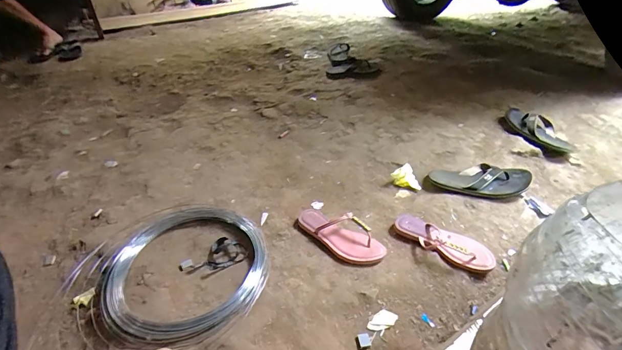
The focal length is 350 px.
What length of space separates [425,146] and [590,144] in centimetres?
53.8

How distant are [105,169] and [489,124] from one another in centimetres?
126.6

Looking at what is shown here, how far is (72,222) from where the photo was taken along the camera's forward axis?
2.937ft

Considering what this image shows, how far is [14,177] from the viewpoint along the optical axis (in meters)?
1.03

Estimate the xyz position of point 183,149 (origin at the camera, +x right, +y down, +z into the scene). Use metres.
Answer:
(-0.421, -0.082, 1.148)

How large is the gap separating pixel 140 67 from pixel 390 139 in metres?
1.03

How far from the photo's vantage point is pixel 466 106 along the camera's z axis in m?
1.28

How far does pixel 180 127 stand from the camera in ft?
4.17

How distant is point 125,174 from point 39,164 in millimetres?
360

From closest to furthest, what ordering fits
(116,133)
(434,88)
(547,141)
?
(547,141), (116,133), (434,88)

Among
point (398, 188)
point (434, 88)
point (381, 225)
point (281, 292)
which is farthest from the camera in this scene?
point (434, 88)

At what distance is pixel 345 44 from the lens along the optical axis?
180.7 cm

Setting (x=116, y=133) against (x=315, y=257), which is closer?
(x=315, y=257)

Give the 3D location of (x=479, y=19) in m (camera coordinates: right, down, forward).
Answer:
(1.082, -1.001, 2.269)

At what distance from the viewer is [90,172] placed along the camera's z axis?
1055 millimetres

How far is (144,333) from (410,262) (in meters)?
0.55

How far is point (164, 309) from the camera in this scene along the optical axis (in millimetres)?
697

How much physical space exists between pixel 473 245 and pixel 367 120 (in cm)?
62.5

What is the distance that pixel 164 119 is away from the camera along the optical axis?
1.25 metres

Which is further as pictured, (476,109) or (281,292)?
(476,109)

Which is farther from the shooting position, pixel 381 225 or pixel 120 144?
pixel 120 144

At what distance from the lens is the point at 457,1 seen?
2060 millimetres

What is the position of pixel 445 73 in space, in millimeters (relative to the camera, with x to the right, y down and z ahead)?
(576, -436, 1511)
